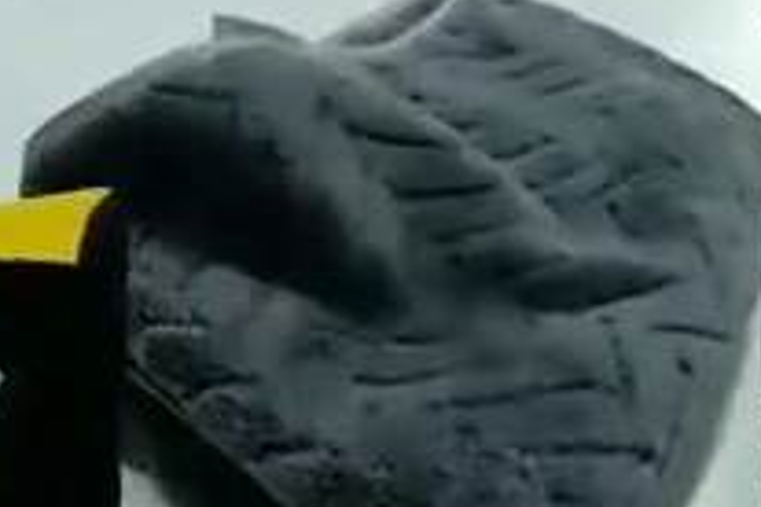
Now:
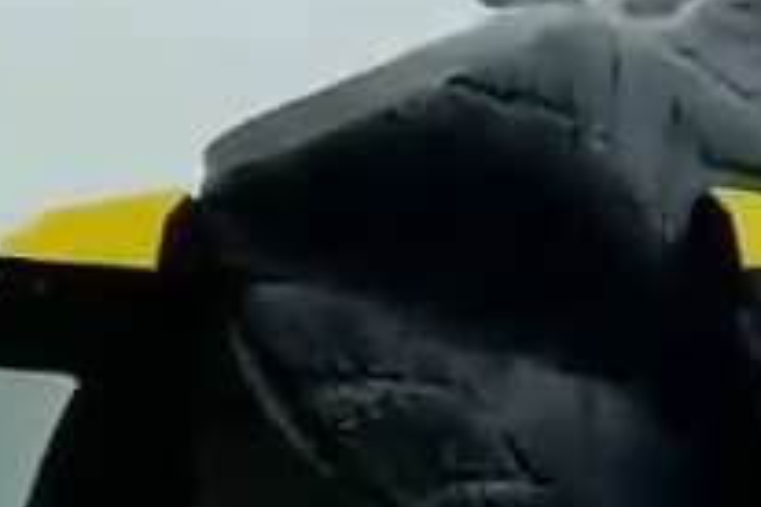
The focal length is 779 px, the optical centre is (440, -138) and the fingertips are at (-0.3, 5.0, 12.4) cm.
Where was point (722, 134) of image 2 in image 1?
[399, 139]
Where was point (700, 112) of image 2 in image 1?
[380, 122]
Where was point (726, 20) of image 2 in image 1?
[436, 43]
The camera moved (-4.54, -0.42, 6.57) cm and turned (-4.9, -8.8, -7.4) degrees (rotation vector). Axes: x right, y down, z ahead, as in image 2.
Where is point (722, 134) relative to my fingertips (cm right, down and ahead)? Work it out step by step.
Match in image 1: (399, 139)
Lens distortion: too large to triangulate
Estimated depth ≈ 13.1 cm
Right of the camera ≈ 5.2 cm
Down from the camera ≈ 5.0 cm
Offset = (right, down, depth) - fingertips = (5.2, 5.0, 13.1) - (-0.3, 5.0, 12.4) = (5.5, 0.0, 0.7) cm
Between the fingers? no
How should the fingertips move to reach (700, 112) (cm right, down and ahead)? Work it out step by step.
Match in image 1: (380, 122)
Lens distortion: too large to triangulate
Estimated depth ≈ 13.3 cm
Right of the camera ≈ 4.8 cm
Down from the camera ≈ 4.6 cm
Offset = (right, down, depth) - fingertips = (4.8, 4.6, 13.3) - (-0.3, 5.0, 12.4) = (5.1, -0.4, 0.9) cm
Between the fingers? no
